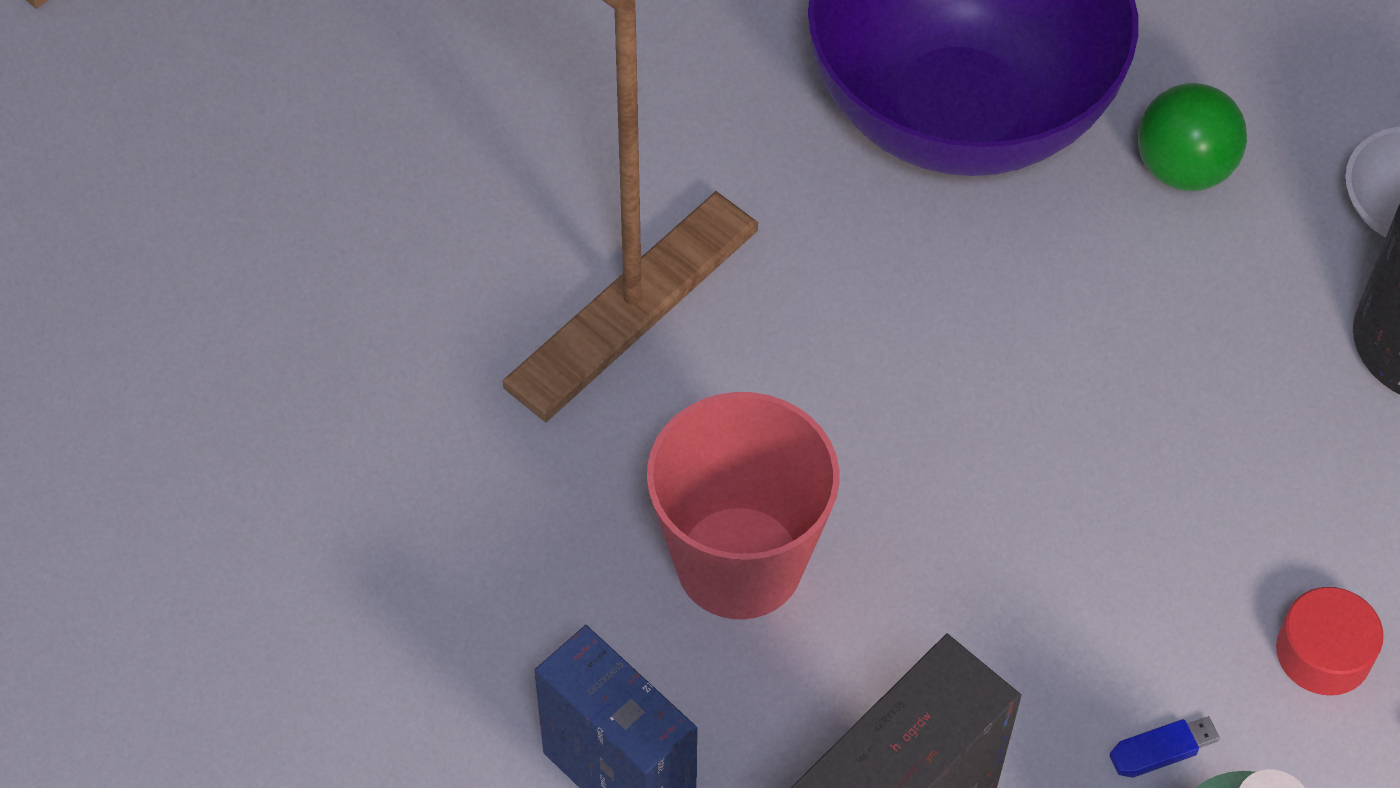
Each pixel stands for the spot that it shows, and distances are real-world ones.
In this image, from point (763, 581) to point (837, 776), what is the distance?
0.190m

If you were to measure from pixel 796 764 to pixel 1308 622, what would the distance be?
9.88 inches

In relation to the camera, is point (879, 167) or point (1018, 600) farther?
point (879, 167)

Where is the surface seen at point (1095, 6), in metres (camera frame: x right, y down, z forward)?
(0.212, -0.208, 1.407)

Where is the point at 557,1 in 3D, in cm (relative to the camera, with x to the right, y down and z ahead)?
(-8.0, -21.9, 146.3)

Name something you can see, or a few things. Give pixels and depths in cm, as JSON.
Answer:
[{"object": "cup", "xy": [742, 499], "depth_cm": 128.6}, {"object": "cylinder", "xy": [1329, 641], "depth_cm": 123.2}]

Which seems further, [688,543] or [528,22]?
[528,22]

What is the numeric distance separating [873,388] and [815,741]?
19.7 centimetres

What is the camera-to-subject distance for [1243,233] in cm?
138.4

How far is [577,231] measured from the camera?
138.2 centimetres

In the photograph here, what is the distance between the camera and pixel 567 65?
1.439 metres

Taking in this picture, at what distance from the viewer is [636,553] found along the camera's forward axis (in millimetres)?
1282

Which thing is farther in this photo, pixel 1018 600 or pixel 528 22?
pixel 528 22

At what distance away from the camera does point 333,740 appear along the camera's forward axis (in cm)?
123.0

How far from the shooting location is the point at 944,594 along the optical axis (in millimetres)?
1272

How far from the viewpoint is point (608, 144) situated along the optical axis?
1412 mm

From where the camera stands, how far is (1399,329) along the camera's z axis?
129.0cm

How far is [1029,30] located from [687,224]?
0.746 feet
